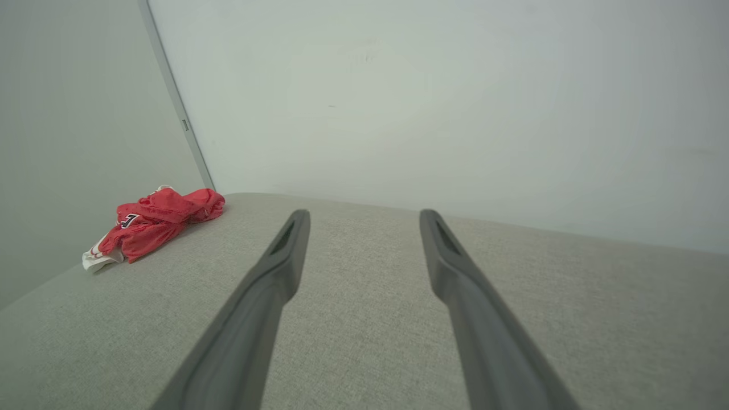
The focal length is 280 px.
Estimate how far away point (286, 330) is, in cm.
26.2
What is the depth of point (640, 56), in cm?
38.4
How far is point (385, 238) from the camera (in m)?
0.39
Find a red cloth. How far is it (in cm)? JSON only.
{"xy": [152, 218], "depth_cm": 44.9}
